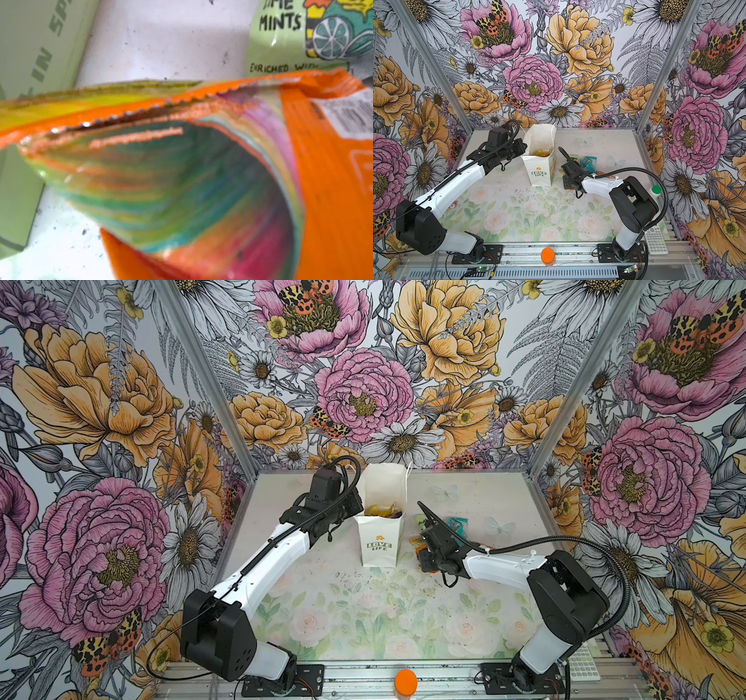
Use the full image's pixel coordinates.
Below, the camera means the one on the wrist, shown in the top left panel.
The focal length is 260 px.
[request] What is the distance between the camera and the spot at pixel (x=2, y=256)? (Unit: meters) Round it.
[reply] 0.14 meters
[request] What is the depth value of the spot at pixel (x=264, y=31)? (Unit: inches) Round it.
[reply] 4 inches
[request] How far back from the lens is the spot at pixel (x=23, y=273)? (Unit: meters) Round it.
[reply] 0.15 meters
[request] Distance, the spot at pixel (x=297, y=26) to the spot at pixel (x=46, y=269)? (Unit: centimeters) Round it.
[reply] 16 centimeters
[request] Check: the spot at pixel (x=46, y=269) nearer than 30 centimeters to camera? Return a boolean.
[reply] True
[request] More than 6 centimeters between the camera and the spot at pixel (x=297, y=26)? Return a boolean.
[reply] True
